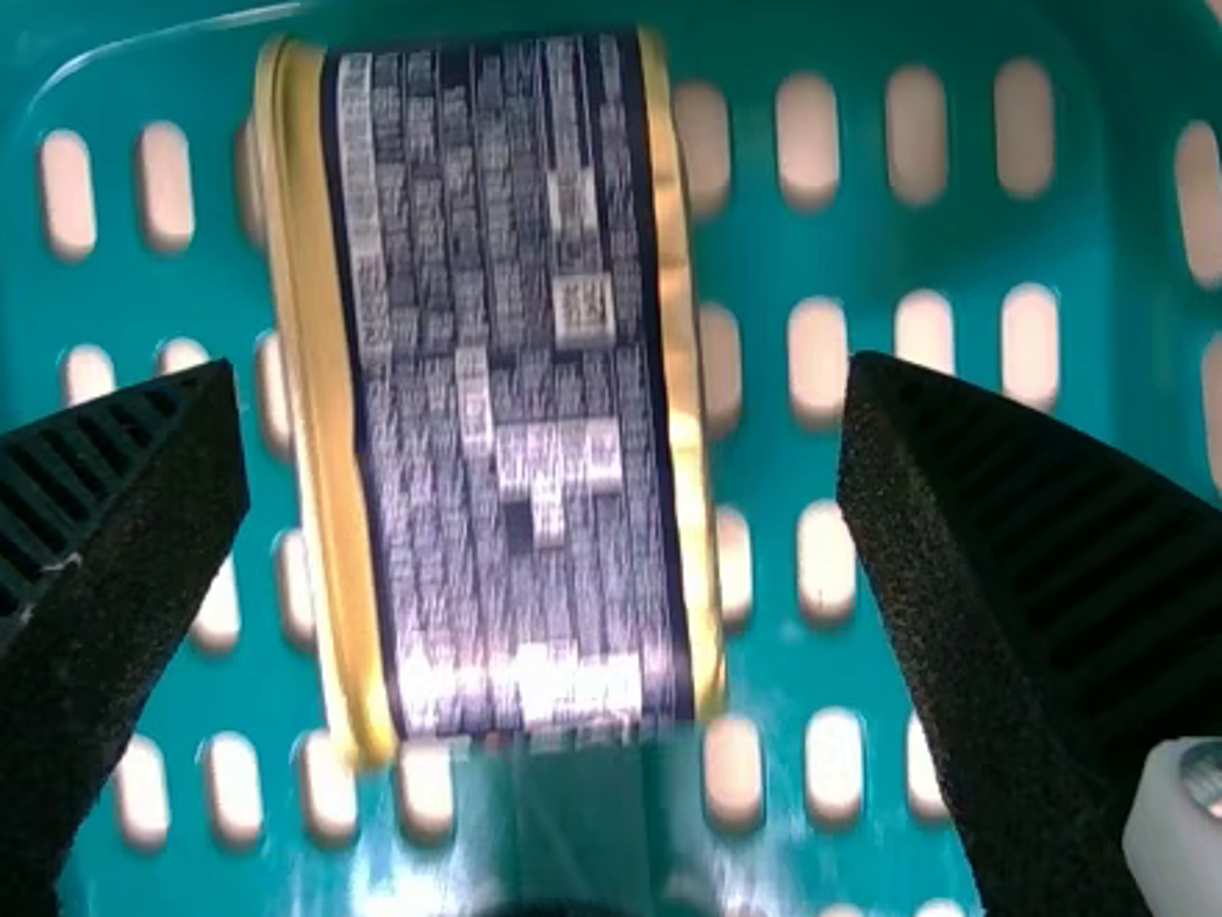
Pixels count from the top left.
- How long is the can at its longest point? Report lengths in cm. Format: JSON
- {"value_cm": 8.8}
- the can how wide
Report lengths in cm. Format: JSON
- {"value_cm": 5.0}
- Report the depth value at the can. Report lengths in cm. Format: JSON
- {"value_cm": 13.2}
